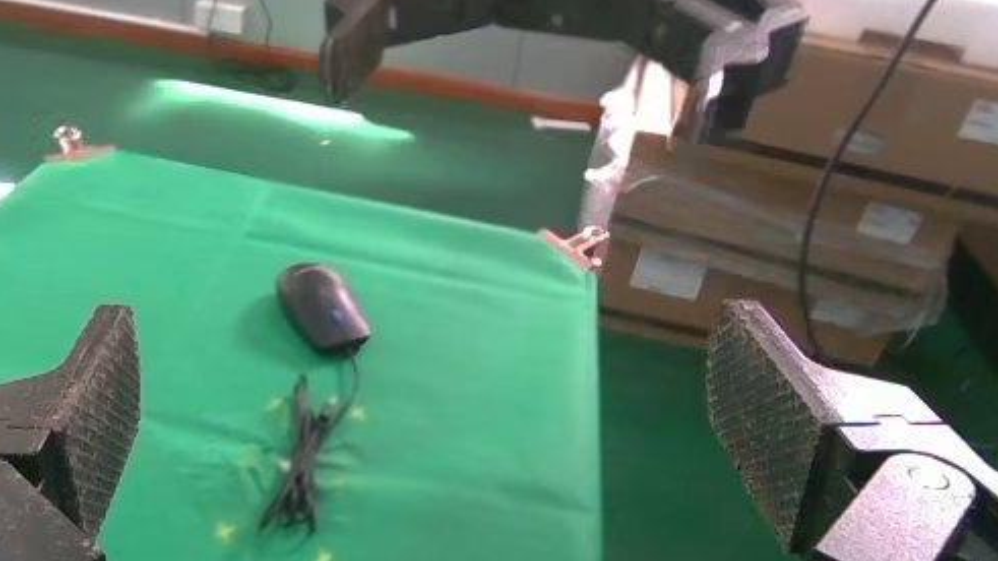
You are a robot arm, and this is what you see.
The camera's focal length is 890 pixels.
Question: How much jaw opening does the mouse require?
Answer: 5.4 cm

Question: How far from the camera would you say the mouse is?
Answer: 74.0 cm

